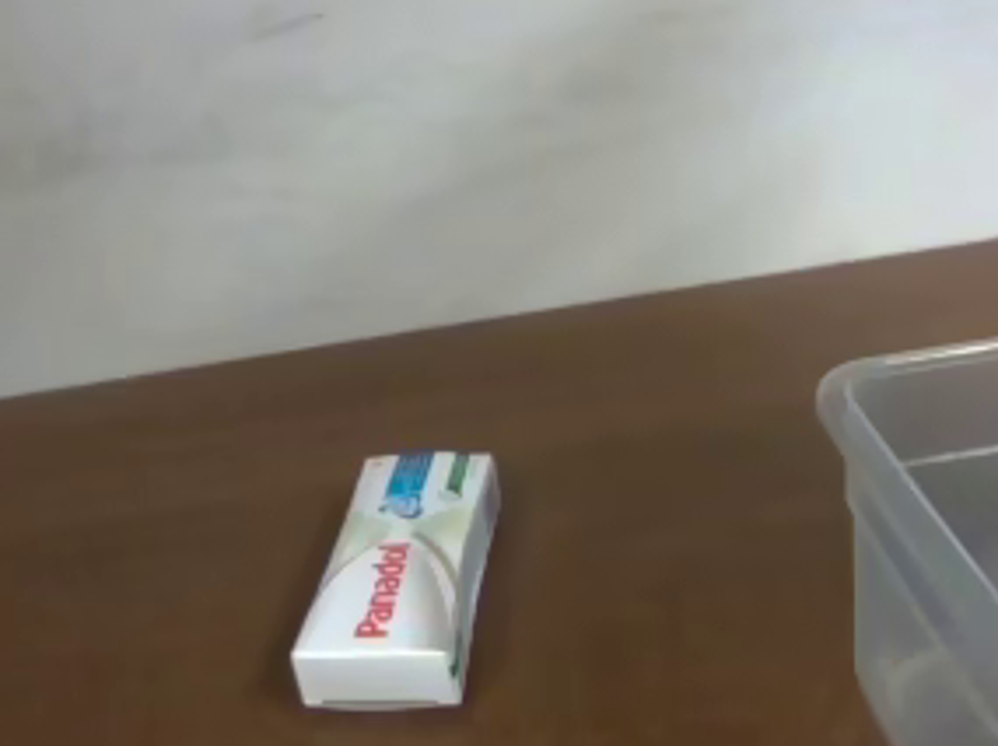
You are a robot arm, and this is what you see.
[request] Estimate depth: the white Panadol box at pixel (379,656). I need it in cm. Number only.
[reply] 35.0
[request] Does the white Panadol box at pixel (379,656) stretch wider than 10cm?
[reply] No
